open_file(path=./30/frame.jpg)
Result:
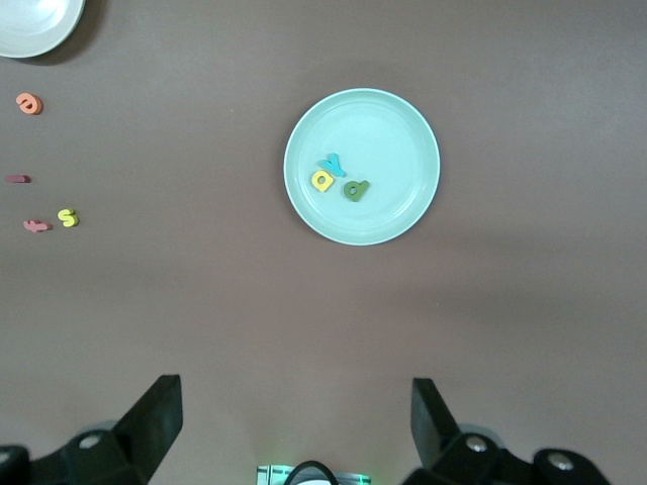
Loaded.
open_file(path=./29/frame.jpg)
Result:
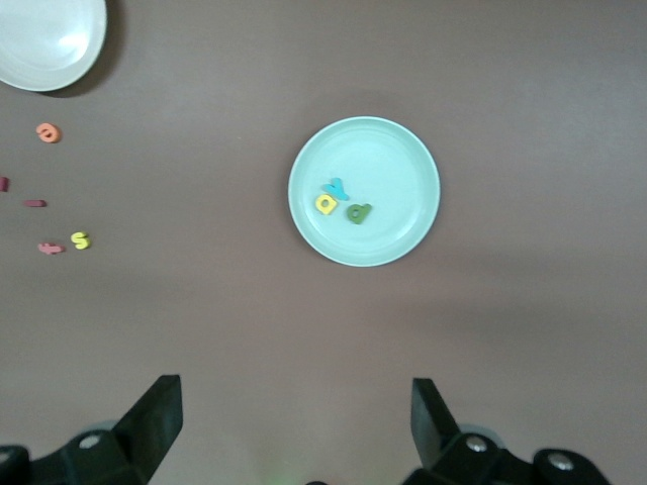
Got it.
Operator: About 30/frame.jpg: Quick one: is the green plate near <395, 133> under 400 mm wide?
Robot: Yes.
